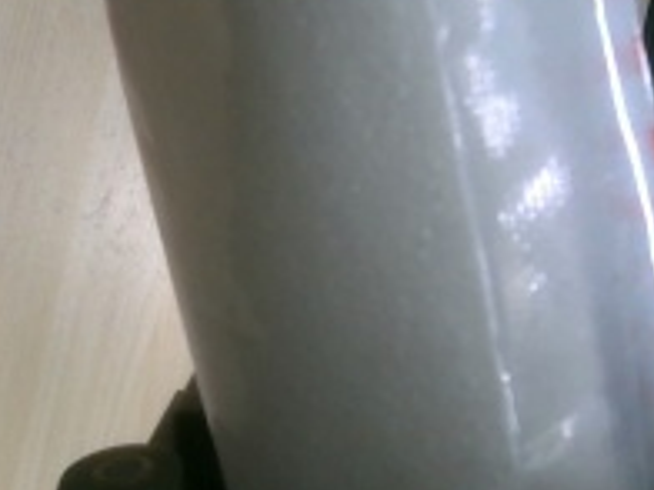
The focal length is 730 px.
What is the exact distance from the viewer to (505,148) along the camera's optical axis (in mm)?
68

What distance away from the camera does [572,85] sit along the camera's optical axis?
0.235ft

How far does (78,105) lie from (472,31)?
210 millimetres

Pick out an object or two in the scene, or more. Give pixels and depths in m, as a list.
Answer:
- bag (418, 261): 0.067 m

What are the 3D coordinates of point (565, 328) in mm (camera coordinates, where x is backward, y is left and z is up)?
(-70, -24, -8)

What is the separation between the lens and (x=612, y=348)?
0.235 ft

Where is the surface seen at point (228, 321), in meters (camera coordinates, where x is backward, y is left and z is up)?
(-0.072, 0.010, -0.008)

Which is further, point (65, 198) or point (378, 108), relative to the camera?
point (65, 198)

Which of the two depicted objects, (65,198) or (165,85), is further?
(65,198)

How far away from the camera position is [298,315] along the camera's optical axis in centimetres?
6.9

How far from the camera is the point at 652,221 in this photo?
0.07 m

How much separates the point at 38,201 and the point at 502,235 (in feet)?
0.67

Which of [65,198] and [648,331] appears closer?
[648,331]

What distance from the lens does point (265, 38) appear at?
0.07 metres

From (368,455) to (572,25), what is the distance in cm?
4.7

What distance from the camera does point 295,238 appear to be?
0.07 meters

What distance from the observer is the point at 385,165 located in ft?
0.22

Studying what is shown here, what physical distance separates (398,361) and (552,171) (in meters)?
0.02
